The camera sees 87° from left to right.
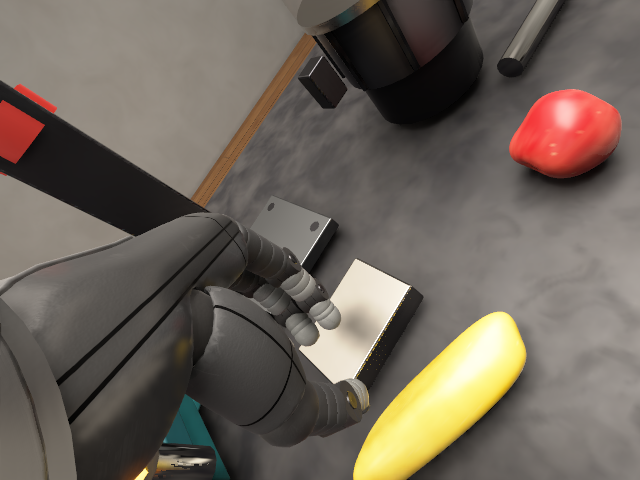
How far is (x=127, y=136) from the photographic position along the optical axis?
2.784m

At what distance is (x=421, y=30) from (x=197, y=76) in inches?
126.05

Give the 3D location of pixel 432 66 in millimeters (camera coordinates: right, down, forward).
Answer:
(95, -146, 285)

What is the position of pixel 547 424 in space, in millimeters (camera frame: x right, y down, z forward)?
(120, 97, 178)

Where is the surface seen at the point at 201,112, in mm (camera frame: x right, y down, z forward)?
(-1073, -1154, 3067)

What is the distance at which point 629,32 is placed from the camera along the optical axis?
0.252 metres

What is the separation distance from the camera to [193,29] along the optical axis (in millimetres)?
2841

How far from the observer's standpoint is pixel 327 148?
0.430 metres

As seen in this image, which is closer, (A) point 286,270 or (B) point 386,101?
(A) point 286,270

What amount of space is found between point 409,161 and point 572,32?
164 millimetres

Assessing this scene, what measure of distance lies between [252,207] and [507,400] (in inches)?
14.76

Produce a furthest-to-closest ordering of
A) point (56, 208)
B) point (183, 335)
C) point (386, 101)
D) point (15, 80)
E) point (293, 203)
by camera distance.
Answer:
point (56, 208), point (15, 80), point (293, 203), point (386, 101), point (183, 335)

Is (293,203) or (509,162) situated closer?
(509,162)

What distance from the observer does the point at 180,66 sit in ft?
9.393

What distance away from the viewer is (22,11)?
2.233m

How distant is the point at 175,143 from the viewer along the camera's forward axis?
301.4cm

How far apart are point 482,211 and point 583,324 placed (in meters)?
0.100

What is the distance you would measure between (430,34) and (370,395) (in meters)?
0.275

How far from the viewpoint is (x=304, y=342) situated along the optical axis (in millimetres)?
161

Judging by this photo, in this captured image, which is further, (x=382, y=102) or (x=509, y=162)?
(x=382, y=102)

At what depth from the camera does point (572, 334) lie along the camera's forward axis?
189 millimetres

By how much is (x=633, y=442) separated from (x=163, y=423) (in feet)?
0.680

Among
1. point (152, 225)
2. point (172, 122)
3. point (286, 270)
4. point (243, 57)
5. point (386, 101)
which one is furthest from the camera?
point (243, 57)
